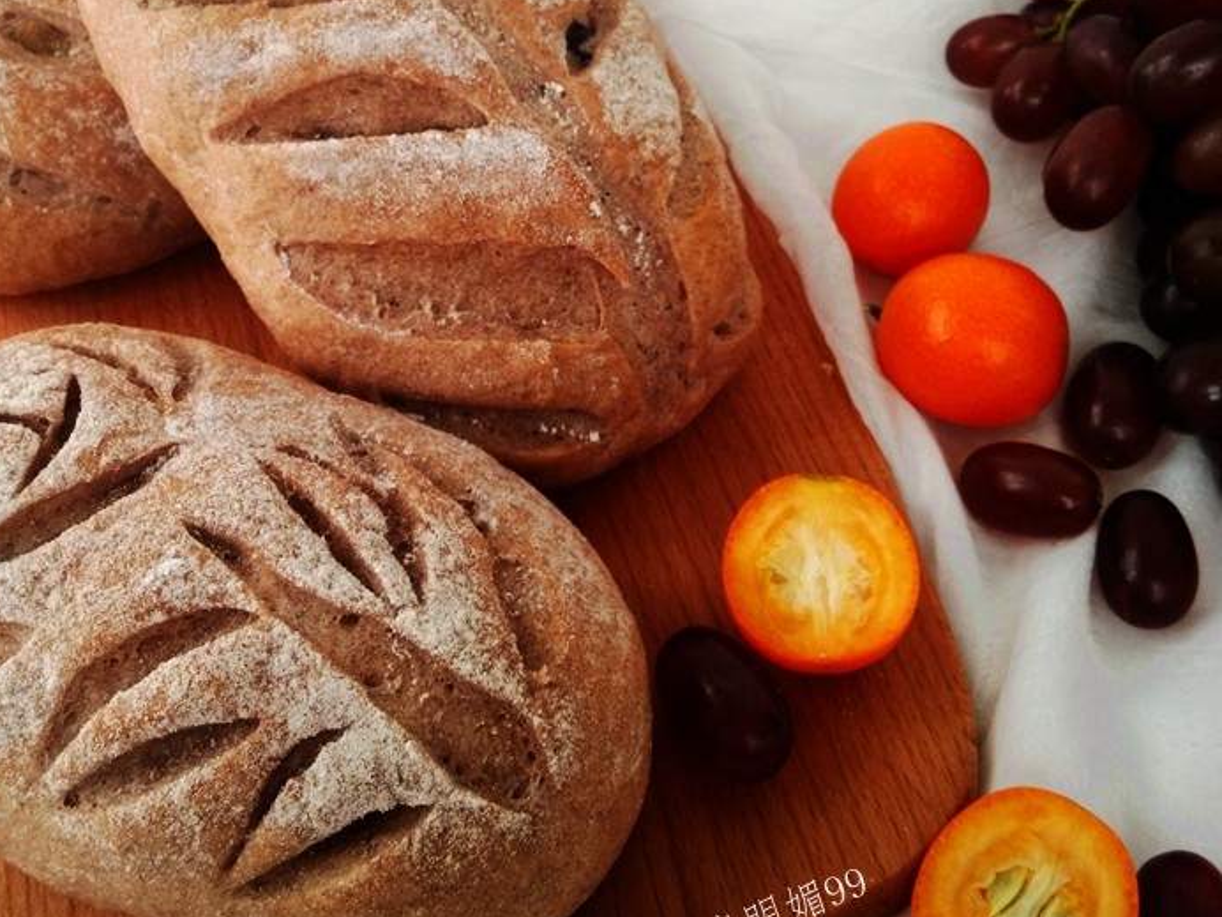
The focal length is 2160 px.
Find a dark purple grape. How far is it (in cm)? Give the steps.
Pixel: (723, 702)
Endpoints: (673, 635), (776, 771)
Apparent size = √((776 − 673)² + (771 − 635)²) = 171 px
True size ≈ 2.9 cm
Distance from the camera = focal length × true size ÷ apparent size = 2160 × 2.9 ÷ 171 = 36.6 cm
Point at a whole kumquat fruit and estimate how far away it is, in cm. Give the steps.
Pixel: (973, 338)
Endpoints: (880, 313), (1067, 364)
Apparent size = √((1067 − 880)² + (364 − 313)²) = 194 px
True size ≈ 3.6 cm
Distance from the camera = focal length × true size ÷ apparent size = 2160 × 3.6 ÷ 194 = 40.1 cm
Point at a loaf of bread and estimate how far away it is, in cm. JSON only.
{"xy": [414, 122], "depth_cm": 38.7}
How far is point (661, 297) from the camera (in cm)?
39.0
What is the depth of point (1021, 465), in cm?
39.0
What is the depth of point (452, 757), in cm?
33.0
